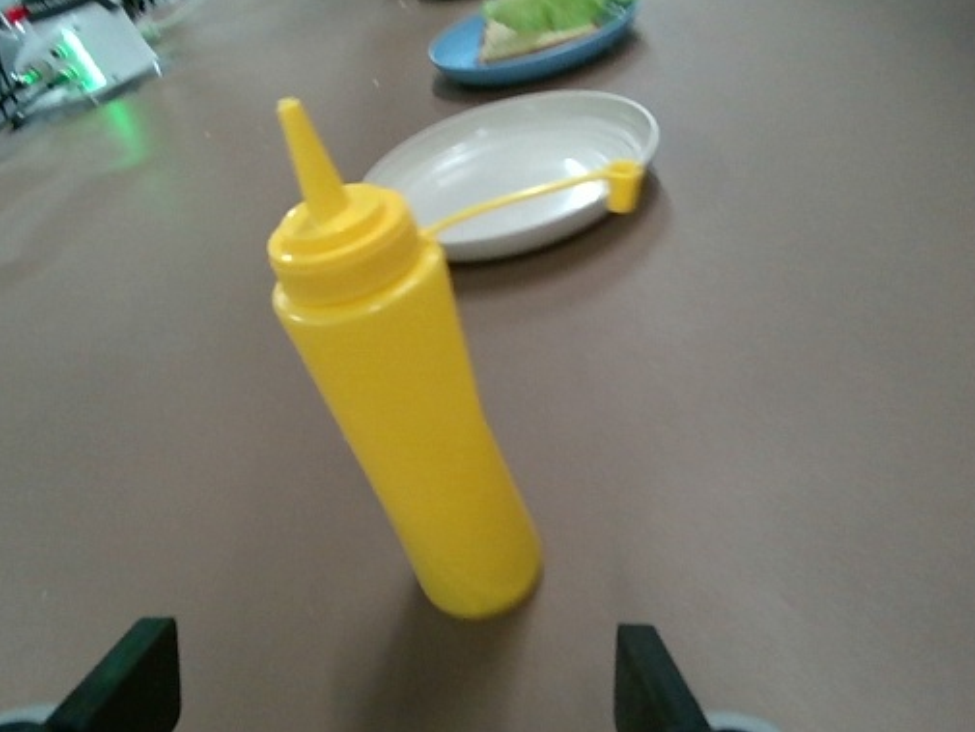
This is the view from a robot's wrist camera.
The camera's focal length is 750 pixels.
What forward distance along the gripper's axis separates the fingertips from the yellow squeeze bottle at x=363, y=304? 1.0 inches
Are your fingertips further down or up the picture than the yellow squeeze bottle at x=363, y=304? down
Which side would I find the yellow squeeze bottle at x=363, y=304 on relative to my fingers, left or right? left
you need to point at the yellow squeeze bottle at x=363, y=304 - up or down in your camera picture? up
